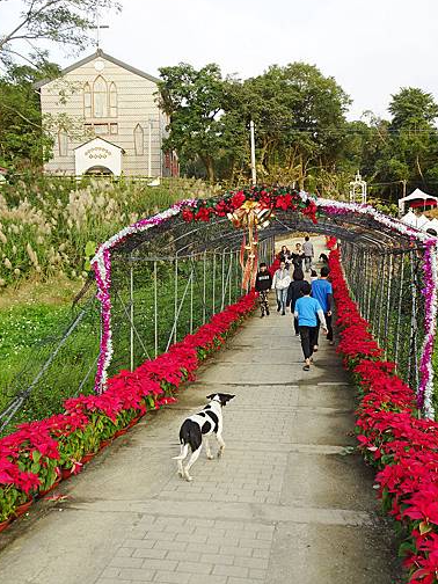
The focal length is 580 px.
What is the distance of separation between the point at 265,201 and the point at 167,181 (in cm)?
1336

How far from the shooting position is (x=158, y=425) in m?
7.05

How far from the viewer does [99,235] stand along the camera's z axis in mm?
14986

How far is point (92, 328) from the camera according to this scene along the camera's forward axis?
10668 mm

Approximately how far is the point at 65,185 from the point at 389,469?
1660 cm

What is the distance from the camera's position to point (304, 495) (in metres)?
4.98

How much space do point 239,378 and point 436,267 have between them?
4.26 m

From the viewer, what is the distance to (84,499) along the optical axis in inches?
198

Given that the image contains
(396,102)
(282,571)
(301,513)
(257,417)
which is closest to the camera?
(282,571)

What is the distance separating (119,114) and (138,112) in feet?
3.34

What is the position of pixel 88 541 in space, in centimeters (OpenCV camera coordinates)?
(-96, 184, 430)

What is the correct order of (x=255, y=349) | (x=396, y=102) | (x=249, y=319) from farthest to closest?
(x=396, y=102) > (x=249, y=319) > (x=255, y=349)

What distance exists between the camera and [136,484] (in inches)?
210

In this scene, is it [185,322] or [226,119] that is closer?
[185,322]

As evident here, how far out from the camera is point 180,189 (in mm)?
19539

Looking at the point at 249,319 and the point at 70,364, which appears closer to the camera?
the point at 70,364

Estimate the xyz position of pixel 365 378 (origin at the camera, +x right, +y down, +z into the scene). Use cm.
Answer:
(184, 108, 730)

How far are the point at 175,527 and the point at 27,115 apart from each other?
69.0ft

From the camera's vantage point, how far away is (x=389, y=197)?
4785 cm

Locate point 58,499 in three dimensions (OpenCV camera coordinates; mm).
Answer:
(-1369, 1775, 4998)

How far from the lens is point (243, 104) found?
101ft

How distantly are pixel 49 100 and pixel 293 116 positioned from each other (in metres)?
14.4

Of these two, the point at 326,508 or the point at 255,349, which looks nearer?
the point at 326,508
